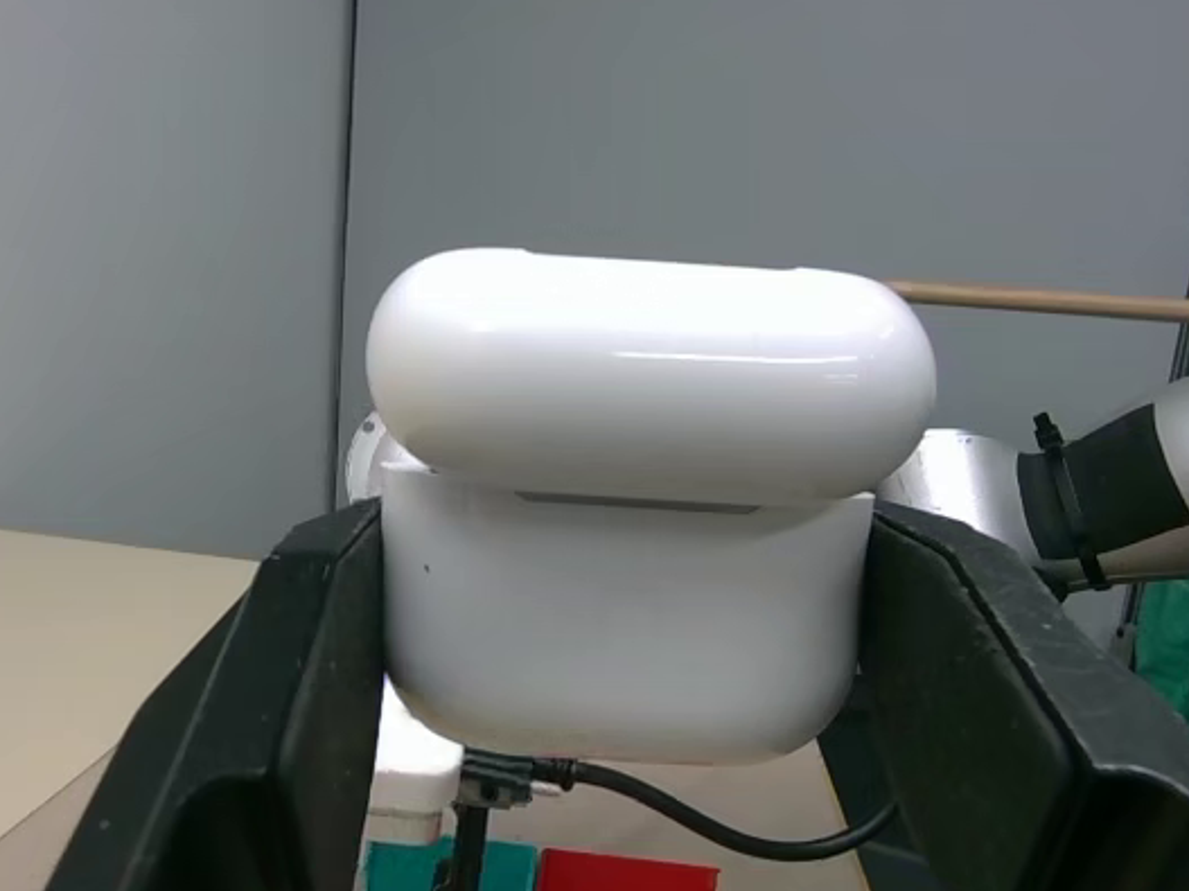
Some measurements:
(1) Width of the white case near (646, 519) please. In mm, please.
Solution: Probably around 48 mm.
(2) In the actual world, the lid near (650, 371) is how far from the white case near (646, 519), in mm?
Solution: That's roughly 18 mm.
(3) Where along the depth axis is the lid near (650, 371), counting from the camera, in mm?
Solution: It's 74 mm away.
